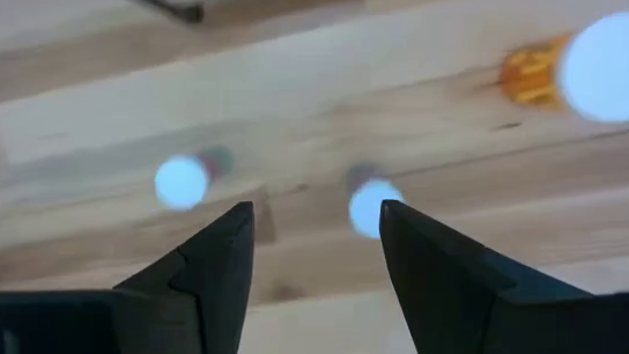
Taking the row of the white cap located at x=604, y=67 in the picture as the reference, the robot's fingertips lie below it.
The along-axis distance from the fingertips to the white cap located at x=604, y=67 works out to 6.1 centimetres.
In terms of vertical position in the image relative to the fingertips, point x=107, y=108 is further up.
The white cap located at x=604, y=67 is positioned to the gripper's right.
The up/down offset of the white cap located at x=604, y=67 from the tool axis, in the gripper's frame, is 3.6 centimetres up.
